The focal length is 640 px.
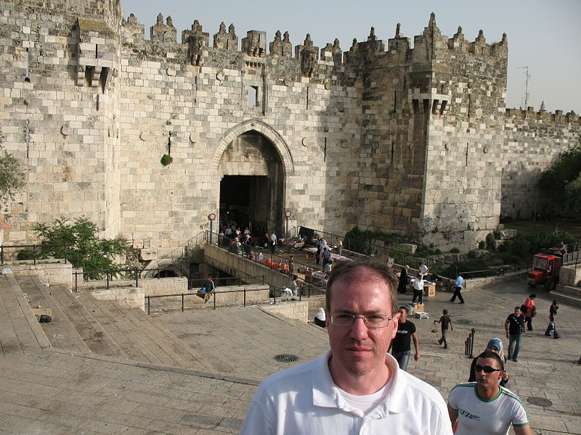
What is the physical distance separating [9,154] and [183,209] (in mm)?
6857

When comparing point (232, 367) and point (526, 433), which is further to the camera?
point (232, 367)

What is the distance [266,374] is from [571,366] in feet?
23.2

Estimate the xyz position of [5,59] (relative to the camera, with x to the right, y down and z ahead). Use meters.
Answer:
(-7.21, -4.01, 16.14)

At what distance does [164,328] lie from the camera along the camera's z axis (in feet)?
37.7

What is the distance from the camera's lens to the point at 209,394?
6.72 meters

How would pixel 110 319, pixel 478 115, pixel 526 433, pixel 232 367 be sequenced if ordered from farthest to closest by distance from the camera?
pixel 478 115 → pixel 110 319 → pixel 232 367 → pixel 526 433

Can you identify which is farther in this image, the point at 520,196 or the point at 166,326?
the point at 520,196

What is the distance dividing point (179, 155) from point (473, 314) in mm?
10903

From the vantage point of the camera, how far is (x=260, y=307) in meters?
13.9

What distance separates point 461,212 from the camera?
24.7 metres

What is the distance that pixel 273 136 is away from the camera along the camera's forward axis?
930 inches

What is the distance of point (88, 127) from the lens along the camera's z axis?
17.2 metres

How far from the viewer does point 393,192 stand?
24.4 m

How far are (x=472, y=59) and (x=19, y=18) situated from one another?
16.1 meters

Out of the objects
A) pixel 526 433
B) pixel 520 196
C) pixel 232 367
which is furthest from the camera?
pixel 520 196

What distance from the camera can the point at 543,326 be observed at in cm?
1627

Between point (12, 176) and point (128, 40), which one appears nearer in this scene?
point (12, 176)

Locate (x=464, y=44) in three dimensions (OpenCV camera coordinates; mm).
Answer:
(6553, -6526, 24047)

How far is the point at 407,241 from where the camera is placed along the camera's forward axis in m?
23.7

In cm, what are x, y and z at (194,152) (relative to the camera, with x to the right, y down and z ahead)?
(-332, -224, 2202)

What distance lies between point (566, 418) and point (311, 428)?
6.78 meters

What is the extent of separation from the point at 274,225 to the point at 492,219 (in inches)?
350
